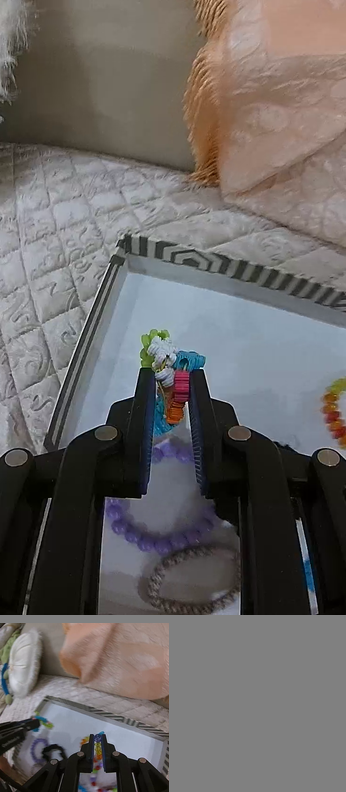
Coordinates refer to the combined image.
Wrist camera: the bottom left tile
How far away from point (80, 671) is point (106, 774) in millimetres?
284

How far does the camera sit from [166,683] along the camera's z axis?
0.104 meters

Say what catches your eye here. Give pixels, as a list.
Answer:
- black scrunchie-like band [53,750]

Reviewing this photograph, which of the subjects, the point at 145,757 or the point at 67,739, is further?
the point at 67,739

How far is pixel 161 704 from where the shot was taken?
0.508ft

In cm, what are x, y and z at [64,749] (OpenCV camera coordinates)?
(-4.6, 8.8, 16.7)

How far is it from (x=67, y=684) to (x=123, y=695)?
218mm

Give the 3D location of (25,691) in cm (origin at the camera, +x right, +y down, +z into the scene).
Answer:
(-28.4, -8.1, 34.2)

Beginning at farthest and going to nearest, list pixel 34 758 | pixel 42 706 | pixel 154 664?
pixel 42 706
pixel 34 758
pixel 154 664

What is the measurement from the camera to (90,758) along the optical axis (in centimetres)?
6.8

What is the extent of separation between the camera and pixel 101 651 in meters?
0.167

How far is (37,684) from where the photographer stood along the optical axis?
0.407 m

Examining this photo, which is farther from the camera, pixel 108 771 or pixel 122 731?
pixel 122 731

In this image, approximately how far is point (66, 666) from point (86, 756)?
0.814 ft

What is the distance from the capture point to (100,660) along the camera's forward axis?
7.73 inches

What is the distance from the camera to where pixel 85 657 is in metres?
0.198

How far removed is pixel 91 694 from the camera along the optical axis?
0.818 feet

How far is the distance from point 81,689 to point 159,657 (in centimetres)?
23.7
